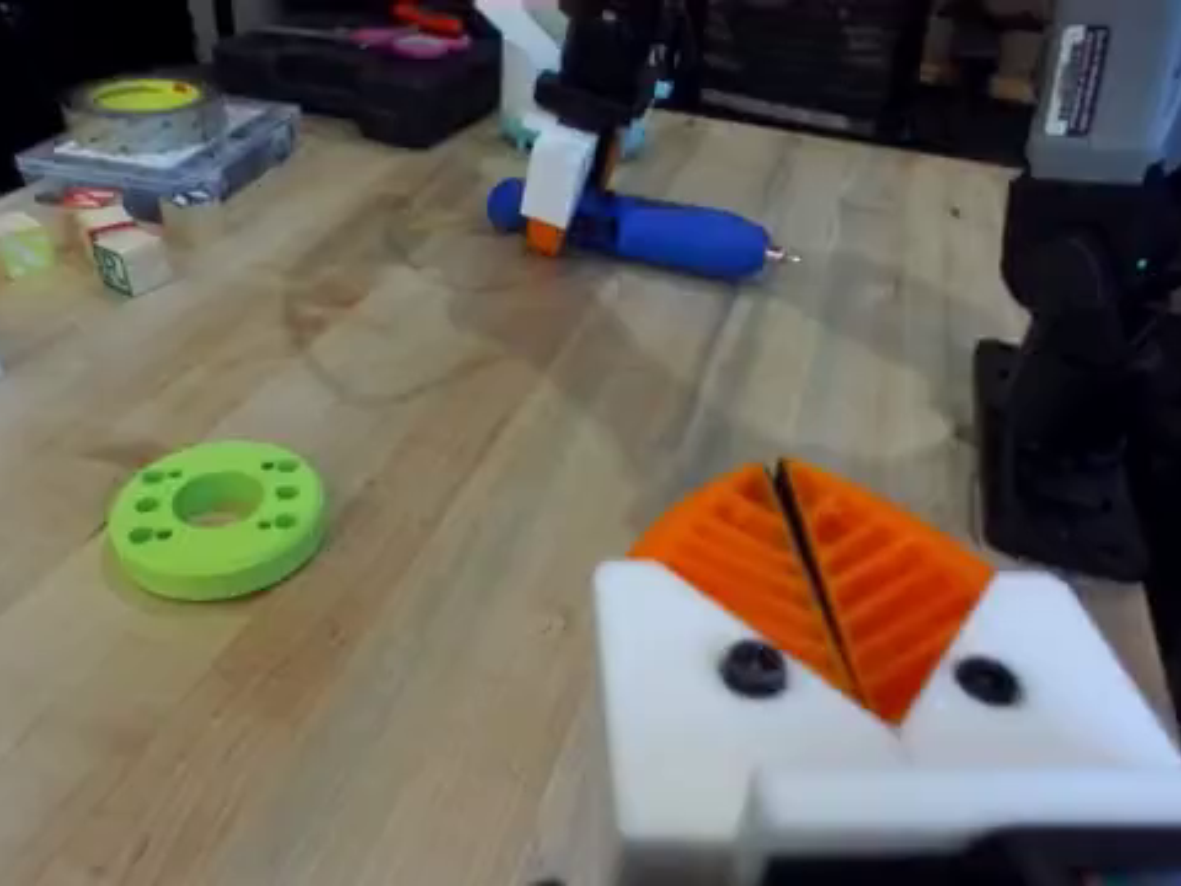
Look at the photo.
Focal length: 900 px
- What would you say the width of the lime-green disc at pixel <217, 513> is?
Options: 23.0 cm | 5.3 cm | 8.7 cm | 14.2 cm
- 8.7 cm
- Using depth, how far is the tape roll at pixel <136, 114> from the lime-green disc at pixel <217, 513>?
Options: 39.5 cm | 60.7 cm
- 39.5 cm
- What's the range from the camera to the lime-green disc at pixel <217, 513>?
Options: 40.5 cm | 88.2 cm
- 40.5 cm
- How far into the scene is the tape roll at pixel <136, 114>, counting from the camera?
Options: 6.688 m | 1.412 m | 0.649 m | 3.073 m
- 0.649 m
